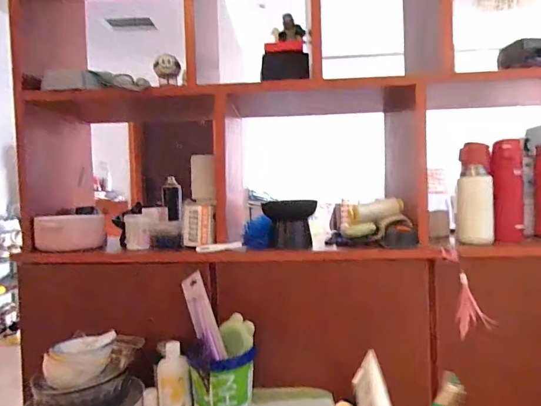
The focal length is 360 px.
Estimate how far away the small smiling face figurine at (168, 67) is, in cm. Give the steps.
Edges: (166, 53), (166, 85)
Physical size across the view: about 7.6 cm
Size in the image = 85 - 53 = 32 px
Distance = focal length * physical size / size in the image = 360 * 7.6 / 32 = 85.5 cm
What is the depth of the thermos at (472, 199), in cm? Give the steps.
Edges: (474, 142), (474, 244)
Physical size across the view: about 24.2 cm
Size in the image = 244 - 142 = 102 px
Distance = focal length * physical size / size in the image = 360 * 24.2 / 102 = 85.4 cm
